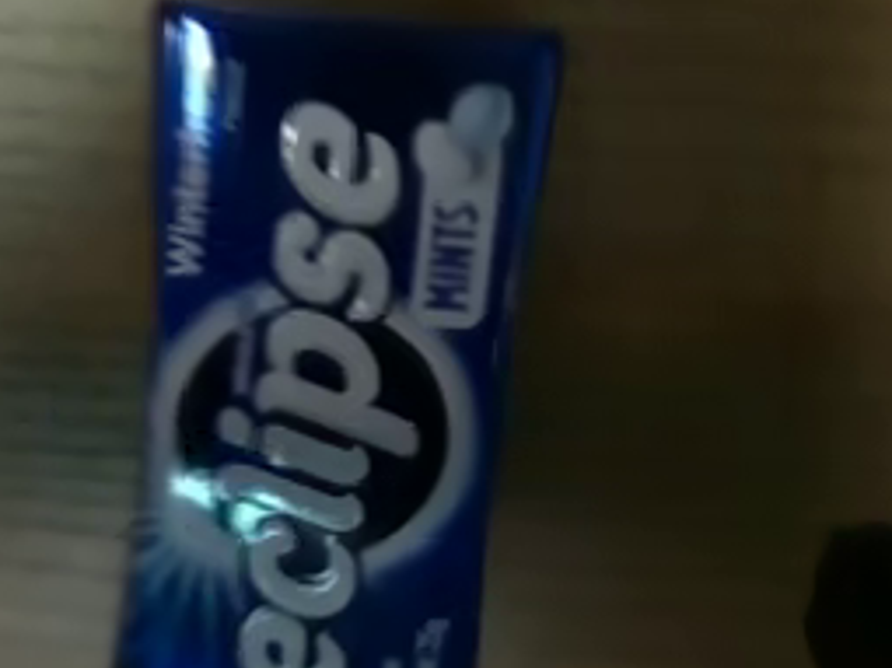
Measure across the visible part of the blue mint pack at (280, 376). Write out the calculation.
Actual span: about 3.2 cm
Opposite edges: (155, 366), (497, 395)
Span in the image = sqrt((497 - 155)^2 + (395 - 366)^2) = 343 px
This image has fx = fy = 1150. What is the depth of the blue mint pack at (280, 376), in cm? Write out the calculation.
Distance = focal length * actual span / span in the image = 1150 * 3.2 / 343 = 10.7 cm
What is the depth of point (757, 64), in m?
0.128
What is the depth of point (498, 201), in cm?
10.4
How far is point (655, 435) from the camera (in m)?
0.134
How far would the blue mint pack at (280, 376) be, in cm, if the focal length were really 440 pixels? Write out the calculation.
Distance = focal length * actual span / span in the image = 440 * 3.2 / 343 = 4.1 cm
